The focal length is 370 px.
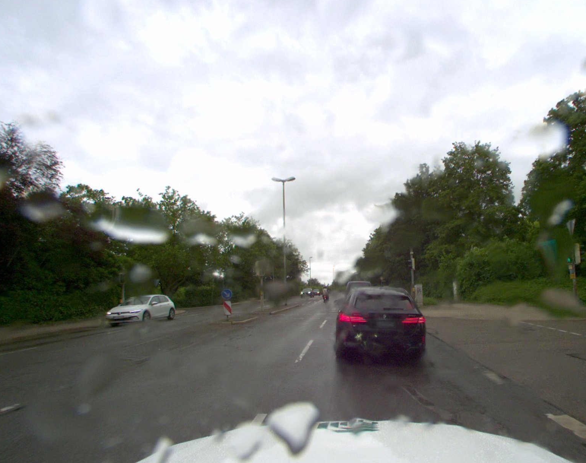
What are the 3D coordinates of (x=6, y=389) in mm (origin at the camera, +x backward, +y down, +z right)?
(-6208, 2490, -4450)

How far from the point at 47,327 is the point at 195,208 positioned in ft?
114

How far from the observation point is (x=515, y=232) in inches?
1153

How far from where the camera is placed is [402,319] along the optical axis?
6435 mm

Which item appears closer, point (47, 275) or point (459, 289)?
point (47, 275)

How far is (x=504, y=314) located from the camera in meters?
15.6

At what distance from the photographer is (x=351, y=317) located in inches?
261

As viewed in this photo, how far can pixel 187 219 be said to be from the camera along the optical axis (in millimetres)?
49322

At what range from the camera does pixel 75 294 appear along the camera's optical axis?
2091 cm

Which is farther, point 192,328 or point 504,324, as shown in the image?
point 192,328

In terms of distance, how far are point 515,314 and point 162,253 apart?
127 feet

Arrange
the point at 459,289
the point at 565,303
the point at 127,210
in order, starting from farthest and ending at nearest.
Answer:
the point at 127,210, the point at 459,289, the point at 565,303

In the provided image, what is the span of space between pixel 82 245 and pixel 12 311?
520 centimetres

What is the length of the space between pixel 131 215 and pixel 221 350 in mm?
42502

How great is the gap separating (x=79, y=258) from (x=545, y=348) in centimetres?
2255

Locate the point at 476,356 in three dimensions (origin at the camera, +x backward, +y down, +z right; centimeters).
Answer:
(-695, 255, 383)

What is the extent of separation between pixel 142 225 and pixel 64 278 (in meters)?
32.0

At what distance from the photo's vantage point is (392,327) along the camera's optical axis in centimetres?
646

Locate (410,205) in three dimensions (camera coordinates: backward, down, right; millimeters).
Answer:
(-38808, -2670, 12774)

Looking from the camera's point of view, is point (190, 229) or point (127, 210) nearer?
point (190, 229)

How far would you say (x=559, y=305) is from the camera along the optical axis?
58.6ft

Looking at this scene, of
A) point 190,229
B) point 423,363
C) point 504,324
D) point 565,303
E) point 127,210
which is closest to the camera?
point 423,363

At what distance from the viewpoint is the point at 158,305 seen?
66.4 ft
